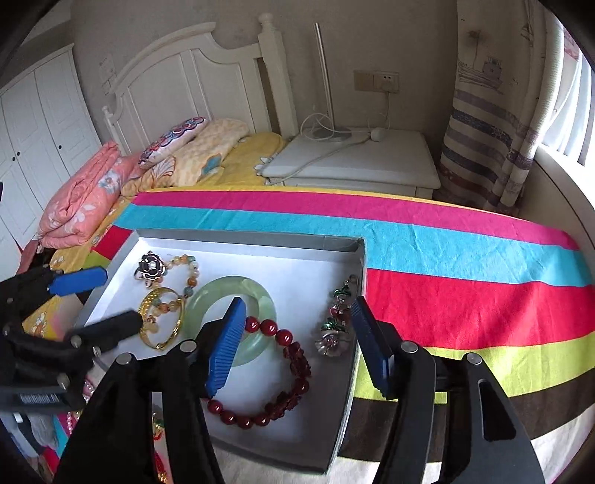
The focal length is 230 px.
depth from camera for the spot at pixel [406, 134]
73.8cm
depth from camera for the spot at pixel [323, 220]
25.0cm
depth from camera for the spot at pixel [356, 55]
62.4cm
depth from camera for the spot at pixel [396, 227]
22.5cm
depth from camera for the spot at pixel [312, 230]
24.3cm
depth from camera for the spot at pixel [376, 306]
17.1cm
